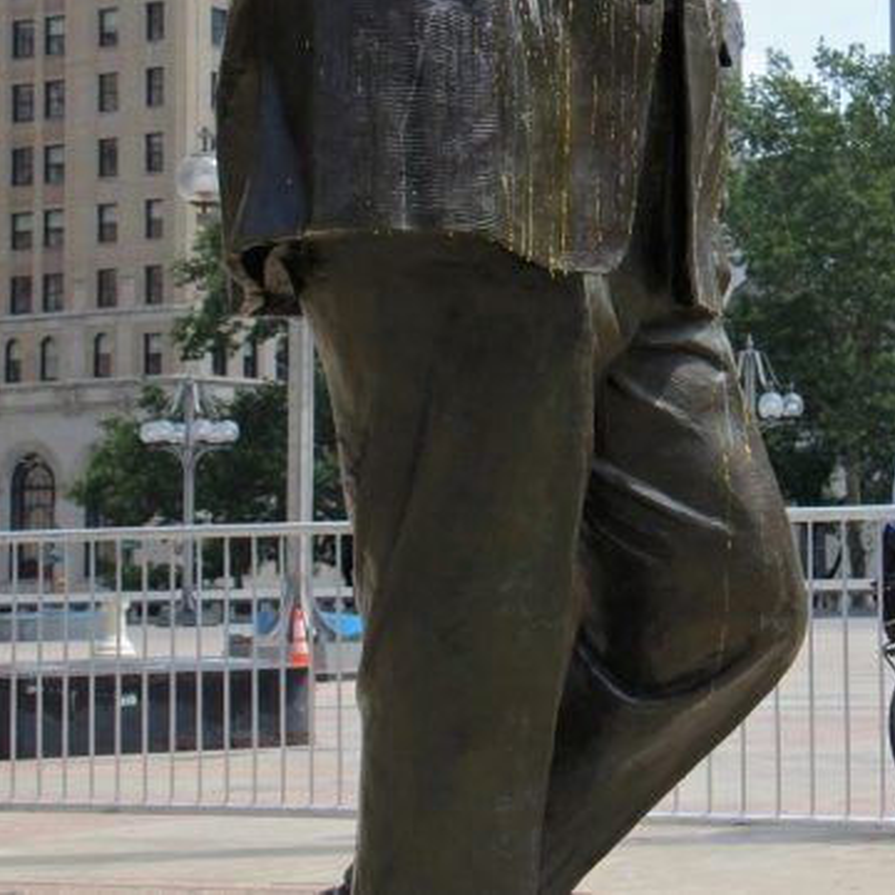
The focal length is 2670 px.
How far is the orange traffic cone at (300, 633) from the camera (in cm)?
952.3
